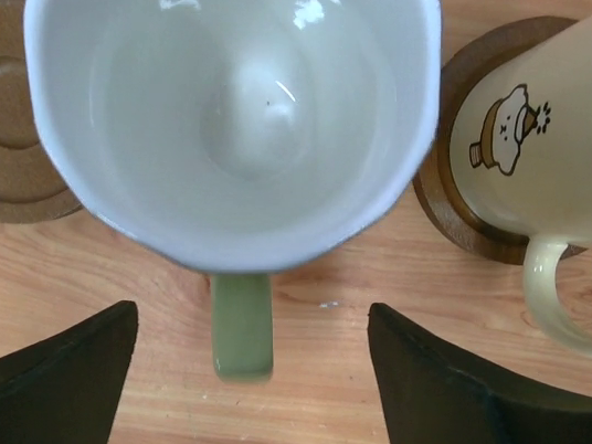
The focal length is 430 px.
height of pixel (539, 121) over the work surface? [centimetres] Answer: 7.4 cm
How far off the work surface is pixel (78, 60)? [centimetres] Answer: 11.3 cm
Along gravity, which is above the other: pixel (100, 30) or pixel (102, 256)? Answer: pixel (100, 30)
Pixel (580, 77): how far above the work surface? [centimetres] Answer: 8.9 cm
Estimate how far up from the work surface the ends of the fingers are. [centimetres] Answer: 6.5 cm
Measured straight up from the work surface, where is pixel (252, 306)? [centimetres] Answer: 10.7 cm
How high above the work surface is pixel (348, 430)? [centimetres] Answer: 0.0 cm
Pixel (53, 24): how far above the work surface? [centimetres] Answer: 12.0 cm
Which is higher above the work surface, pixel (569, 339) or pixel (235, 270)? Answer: pixel (235, 270)
